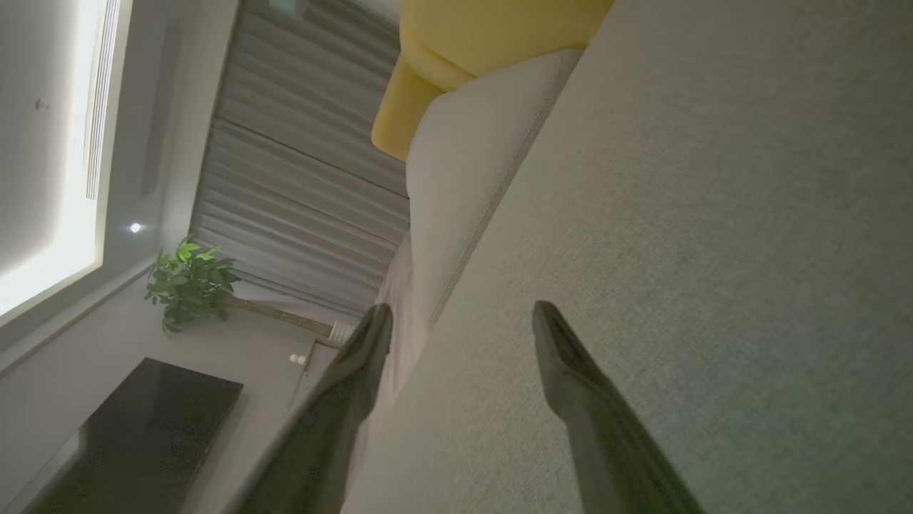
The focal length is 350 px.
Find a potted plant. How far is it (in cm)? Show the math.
Position in the image: (189, 282)
Edge pixels: (175, 332), (203, 249)
Span in pixels = sqrt((203 - 175)**2 + (332 - 249)**2) = 88 px
Physical span ~ 77.8 cm
Depth = focal length * physical span / span in pixels = 350 * 77.8 / 88 = 309.4 cm
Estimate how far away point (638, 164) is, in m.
0.207
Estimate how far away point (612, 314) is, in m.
0.184
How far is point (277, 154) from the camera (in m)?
3.442
